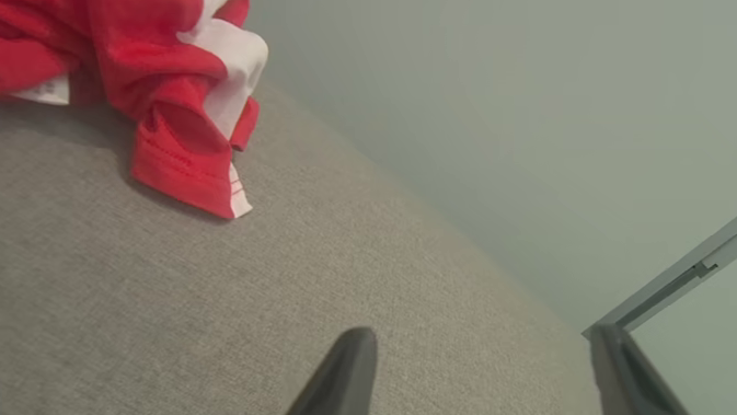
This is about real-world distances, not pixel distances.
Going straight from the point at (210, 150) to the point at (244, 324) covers 0.086 metres.
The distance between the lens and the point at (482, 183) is 0.805 metres.
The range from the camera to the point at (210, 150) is 0.283 metres.
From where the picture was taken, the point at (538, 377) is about 0.384 metres away.
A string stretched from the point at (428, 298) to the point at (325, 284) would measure 0.087 metres.
